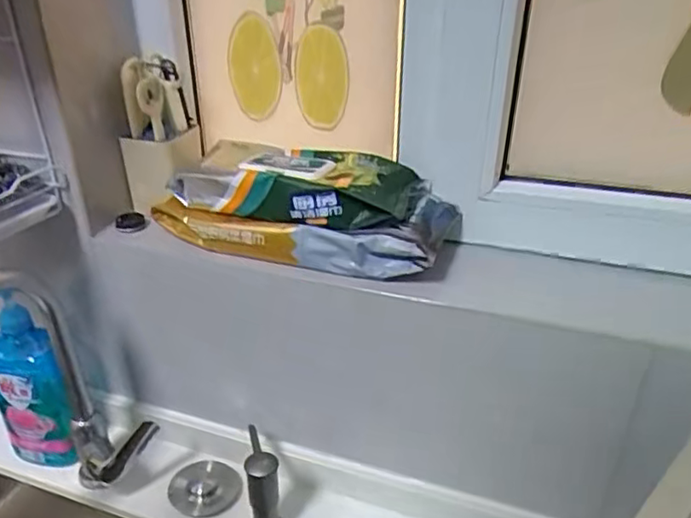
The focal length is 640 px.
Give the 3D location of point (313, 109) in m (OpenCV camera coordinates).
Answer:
(-0.039, -0.181, 0.790)

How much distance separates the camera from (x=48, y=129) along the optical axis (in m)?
0.670

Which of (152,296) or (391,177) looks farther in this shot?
(152,296)

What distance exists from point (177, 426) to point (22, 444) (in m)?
0.197

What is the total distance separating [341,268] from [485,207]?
0.564 feet

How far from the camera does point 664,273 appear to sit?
654 mm

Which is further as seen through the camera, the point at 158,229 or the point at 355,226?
the point at 158,229

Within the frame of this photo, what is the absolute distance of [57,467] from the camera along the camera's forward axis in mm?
792

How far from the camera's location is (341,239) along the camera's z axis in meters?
0.633

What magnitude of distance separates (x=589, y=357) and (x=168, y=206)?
462 mm

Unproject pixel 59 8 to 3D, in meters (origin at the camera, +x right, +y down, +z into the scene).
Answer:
(-0.321, -0.280, 0.715)

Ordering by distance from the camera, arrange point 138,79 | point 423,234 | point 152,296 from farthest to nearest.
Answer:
point 152,296 → point 138,79 → point 423,234

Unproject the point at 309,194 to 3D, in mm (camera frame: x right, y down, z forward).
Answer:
(-36, -63, 637)

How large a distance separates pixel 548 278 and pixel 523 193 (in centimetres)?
9.8

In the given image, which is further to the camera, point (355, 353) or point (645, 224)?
point (355, 353)

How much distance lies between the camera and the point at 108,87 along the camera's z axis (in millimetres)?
727

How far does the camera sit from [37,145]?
68.6 cm

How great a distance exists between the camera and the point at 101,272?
780mm

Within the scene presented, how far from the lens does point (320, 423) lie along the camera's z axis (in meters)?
0.791

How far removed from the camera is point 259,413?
818mm

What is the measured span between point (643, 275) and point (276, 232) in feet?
1.222

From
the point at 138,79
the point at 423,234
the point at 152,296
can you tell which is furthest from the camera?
the point at 152,296

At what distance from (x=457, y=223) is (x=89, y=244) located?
434 millimetres
